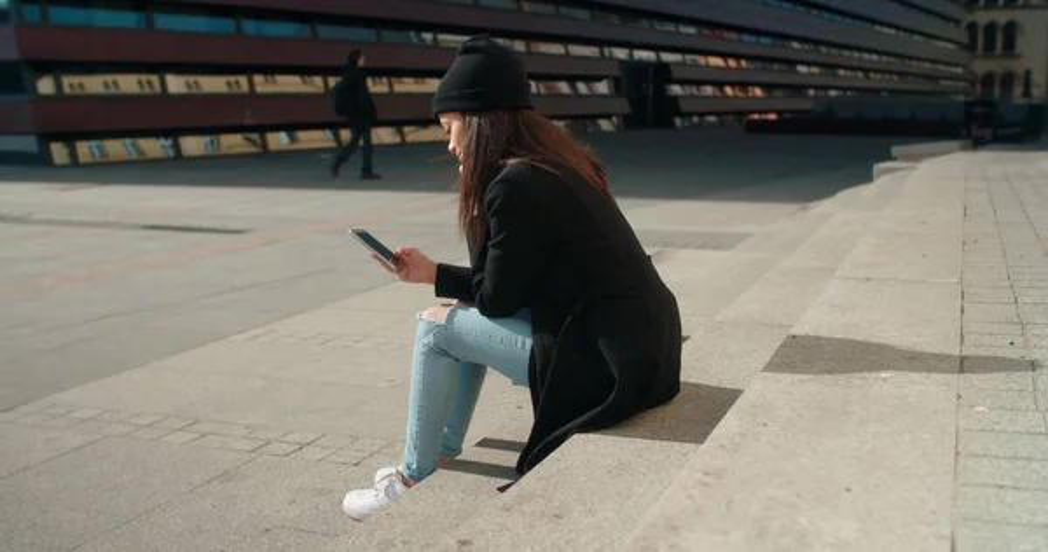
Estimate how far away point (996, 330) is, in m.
3.926
